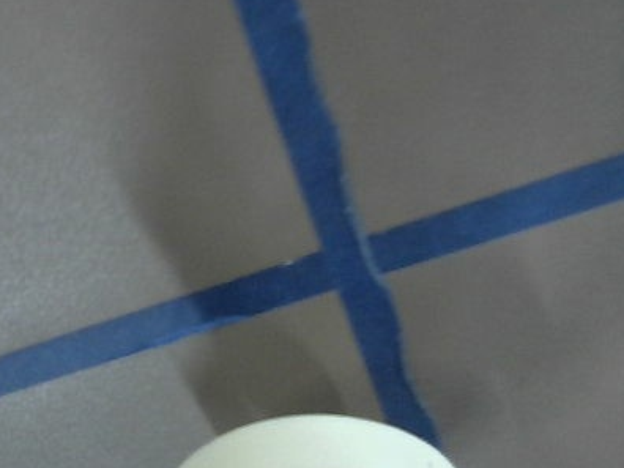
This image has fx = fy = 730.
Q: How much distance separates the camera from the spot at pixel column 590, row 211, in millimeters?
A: 155 mm
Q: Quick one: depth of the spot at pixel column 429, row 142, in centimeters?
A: 14.6 cm
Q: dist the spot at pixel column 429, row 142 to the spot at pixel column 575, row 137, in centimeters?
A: 2.9 cm
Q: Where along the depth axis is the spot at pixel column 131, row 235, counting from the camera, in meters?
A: 0.152 m
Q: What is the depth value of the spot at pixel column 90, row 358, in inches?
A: 6.6 in
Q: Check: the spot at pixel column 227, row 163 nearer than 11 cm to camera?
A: Nope
